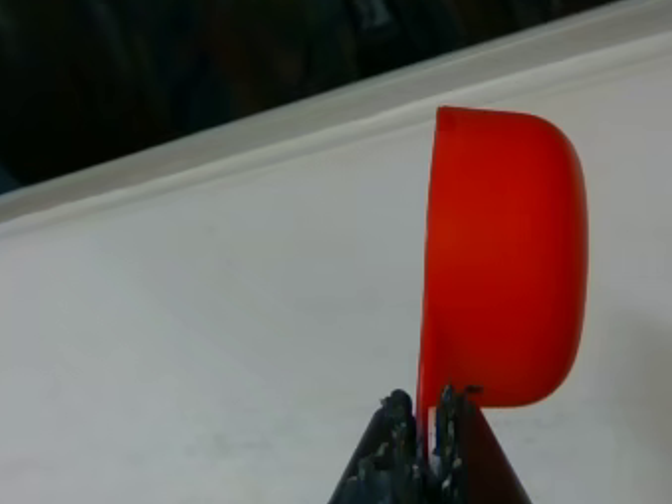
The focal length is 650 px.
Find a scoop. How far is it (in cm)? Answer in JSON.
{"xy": [506, 233], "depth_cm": 10.4}
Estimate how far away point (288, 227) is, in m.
0.430
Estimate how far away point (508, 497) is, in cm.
6.8
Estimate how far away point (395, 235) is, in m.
0.410
